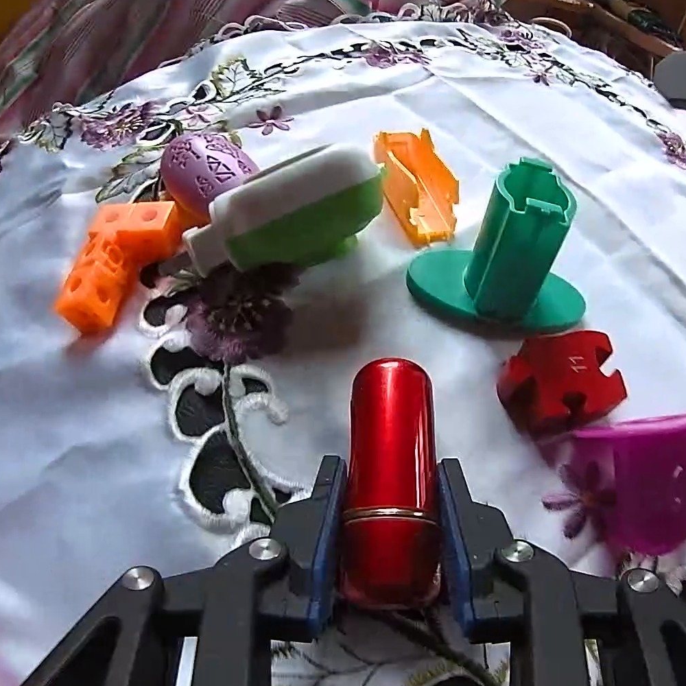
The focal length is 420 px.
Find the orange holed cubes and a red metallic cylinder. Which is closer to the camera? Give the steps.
Orange holed cubes: pixel (108, 270), depth ≈ 14.3 cm
Red metallic cylinder: pixel (390, 483), depth ≈ 10.5 cm
Depths: 10.5 < 14.3
Answer: red metallic cylinder
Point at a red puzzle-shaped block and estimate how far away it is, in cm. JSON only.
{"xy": [560, 383], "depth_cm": 13.5}
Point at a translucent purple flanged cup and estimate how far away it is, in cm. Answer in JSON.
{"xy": [646, 483], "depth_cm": 10.1}
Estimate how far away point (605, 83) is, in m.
0.352
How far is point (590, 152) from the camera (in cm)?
25.2
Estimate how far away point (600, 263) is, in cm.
18.9
